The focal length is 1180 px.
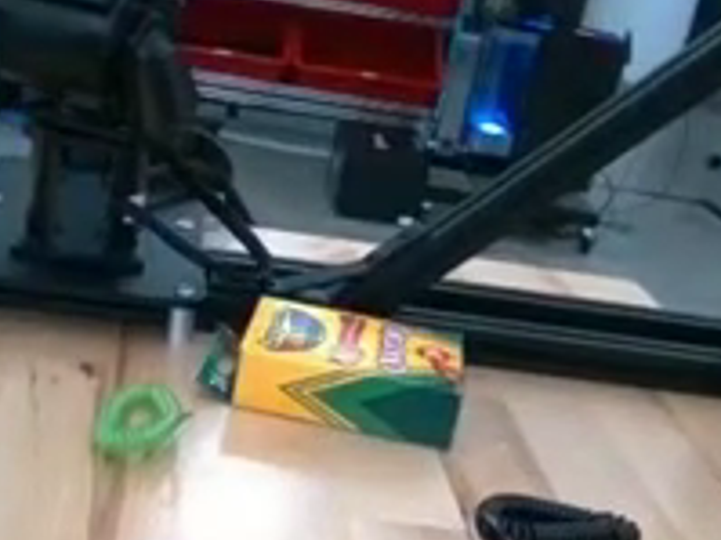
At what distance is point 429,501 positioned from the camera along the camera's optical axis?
1.490 feet

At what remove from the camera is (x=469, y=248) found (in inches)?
22.97

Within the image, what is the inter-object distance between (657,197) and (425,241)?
12.113 ft

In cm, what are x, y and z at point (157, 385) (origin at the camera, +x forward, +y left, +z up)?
(48.5, 8.6, -4.9)

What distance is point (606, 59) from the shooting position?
376.9 centimetres

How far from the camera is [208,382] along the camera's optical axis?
0.513m

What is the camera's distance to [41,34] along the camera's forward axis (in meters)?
0.512

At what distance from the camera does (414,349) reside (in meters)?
0.528

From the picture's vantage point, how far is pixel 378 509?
0.442 metres

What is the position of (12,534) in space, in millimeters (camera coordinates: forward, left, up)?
(377, 117, -88)

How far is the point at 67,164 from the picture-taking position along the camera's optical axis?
0.549 metres

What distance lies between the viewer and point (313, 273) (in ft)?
1.953

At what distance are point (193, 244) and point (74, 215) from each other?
2.79 inches

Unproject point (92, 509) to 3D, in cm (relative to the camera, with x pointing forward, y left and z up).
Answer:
(40.2, 9.5, -8.4)
